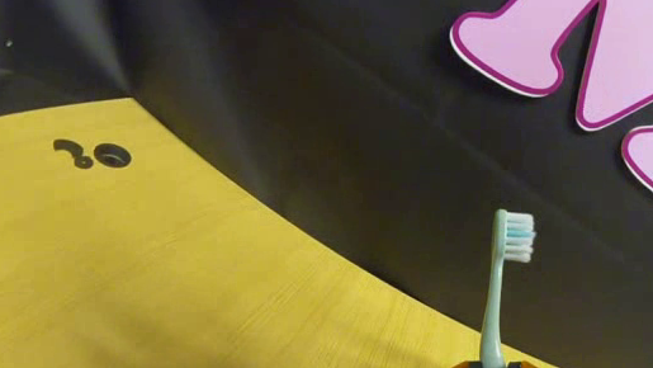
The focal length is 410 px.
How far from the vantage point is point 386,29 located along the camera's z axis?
0.381 metres

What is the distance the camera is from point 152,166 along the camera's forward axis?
54.1 centimetres

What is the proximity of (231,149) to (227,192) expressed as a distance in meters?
0.079

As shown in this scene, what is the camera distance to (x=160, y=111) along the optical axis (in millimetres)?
585

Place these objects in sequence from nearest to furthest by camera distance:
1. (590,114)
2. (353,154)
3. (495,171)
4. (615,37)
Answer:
(615,37), (590,114), (495,171), (353,154)

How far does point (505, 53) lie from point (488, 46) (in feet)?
0.059

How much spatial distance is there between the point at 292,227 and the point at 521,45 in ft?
1.330

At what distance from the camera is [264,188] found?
0.549 meters

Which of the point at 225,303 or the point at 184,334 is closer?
the point at 184,334

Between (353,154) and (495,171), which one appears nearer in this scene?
(495,171)

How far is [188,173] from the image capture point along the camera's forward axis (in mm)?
575

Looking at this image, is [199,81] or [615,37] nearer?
[615,37]

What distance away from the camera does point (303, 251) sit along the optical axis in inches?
21.41

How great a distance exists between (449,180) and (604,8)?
0.853 feet

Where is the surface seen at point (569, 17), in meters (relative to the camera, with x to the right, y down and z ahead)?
(0.209, -0.183, 0.297)

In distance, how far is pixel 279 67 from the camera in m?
0.448

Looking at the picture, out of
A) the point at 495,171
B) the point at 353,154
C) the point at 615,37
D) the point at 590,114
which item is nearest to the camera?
the point at 615,37

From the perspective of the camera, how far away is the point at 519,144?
37.0 cm

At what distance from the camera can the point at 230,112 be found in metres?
0.510

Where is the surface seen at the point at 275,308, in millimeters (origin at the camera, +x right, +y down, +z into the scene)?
(-64, 148, 425)

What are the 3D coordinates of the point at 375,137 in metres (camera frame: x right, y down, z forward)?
(0.052, -0.056, 0.435)

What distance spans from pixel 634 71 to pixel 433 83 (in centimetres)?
20.3

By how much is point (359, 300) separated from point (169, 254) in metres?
0.243
